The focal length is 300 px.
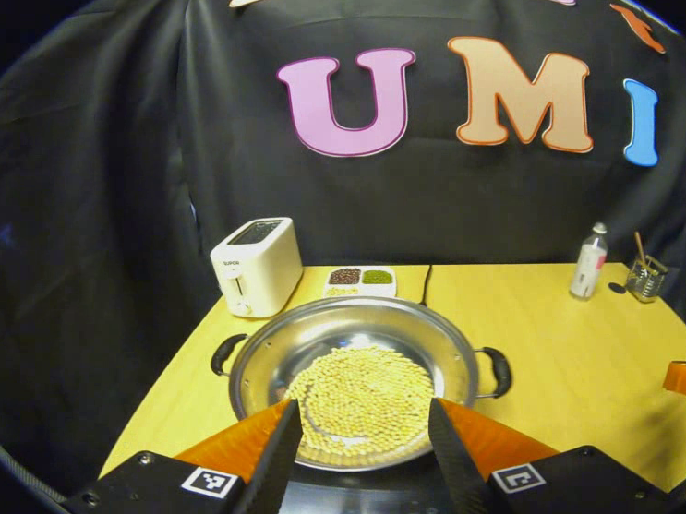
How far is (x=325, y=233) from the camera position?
2.409ft

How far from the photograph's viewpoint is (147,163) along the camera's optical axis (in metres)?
0.593

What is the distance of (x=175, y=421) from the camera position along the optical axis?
1.075 ft

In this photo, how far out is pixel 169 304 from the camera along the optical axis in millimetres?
707

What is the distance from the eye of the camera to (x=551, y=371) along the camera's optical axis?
1.126ft

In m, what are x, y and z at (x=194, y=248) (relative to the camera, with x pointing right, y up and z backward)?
(-0.422, 0.033, -0.764)

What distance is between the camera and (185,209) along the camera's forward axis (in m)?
0.717

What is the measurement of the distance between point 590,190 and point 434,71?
0.491 metres

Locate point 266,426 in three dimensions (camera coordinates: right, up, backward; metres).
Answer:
(-0.035, -0.083, -0.106)

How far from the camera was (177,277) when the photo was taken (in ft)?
2.387

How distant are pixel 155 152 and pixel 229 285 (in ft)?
1.512

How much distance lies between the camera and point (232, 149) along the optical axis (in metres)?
0.656

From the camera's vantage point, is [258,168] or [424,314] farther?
[258,168]

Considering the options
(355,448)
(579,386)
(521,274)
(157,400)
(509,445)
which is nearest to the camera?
(509,445)

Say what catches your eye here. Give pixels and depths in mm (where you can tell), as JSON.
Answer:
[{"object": "white toaster", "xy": [256, 266], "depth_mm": 520}, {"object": "shallow round stainless-steel pot", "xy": [355, 374], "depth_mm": 344}, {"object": "flat black induction cooktop", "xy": [369, 501]}]

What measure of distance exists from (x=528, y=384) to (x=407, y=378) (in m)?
0.200

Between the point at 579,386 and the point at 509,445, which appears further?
the point at 579,386

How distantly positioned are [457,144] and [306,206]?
38.7 centimetres
